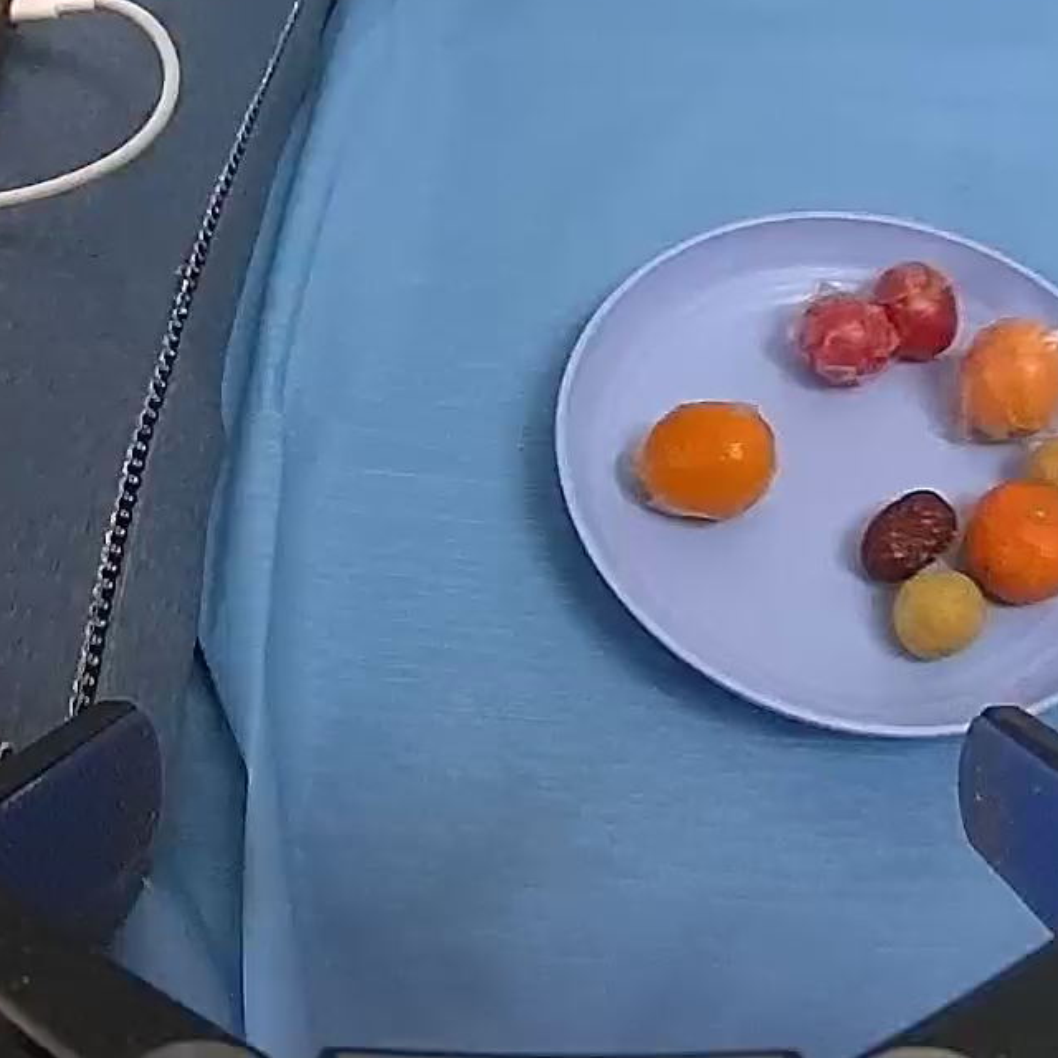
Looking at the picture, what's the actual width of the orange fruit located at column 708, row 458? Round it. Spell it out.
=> four centimetres
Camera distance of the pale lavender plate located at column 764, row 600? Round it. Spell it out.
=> thirty-five centimetres
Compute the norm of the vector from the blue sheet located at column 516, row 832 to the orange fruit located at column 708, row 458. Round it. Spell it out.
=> twelve centimetres
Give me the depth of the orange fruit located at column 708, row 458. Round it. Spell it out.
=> thirty-five centimetres
